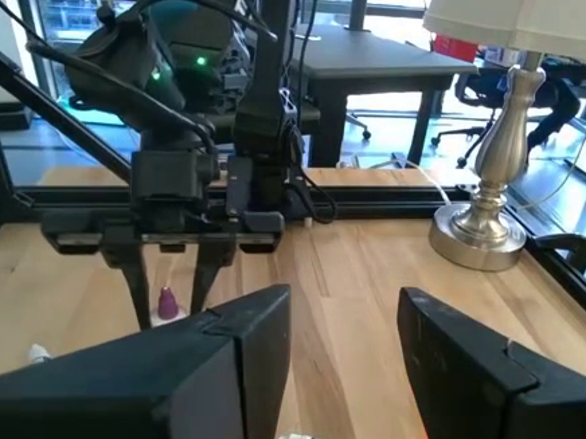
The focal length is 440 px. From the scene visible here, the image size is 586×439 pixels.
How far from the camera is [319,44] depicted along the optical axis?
1.105m

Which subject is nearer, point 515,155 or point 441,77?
point 515,155

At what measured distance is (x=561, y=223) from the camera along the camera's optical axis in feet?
7.925

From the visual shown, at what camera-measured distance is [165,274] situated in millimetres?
526

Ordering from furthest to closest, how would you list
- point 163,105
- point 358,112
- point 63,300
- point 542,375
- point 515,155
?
point 358,112, point 515,155, point 63,300, point 163,105, point 542,375

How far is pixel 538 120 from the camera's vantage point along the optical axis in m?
2.859

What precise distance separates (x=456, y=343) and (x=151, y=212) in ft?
1.002

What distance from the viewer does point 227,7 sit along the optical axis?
0.379 m

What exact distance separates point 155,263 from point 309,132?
509 millimetres

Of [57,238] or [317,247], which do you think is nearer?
[57,238]

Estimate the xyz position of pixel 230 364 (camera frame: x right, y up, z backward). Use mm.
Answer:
(-9, -21, -63)

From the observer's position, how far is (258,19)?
1.624 feet

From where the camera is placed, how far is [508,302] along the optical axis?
512 mm

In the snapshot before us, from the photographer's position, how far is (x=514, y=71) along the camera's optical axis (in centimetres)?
49.3

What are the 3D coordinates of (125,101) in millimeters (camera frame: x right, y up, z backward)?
(-119, 84, -316)

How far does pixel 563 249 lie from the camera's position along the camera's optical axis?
1.921 ft

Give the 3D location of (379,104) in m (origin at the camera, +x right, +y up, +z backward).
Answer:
(0.735, 0.976, -3.695)

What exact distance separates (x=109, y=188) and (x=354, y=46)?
747mm

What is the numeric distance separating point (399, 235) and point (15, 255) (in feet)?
1.650

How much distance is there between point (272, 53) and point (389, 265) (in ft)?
0.998

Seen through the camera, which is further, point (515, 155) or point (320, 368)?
point (515, 155)

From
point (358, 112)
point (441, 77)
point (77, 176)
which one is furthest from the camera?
point (358, 112)

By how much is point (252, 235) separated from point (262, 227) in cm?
2.0
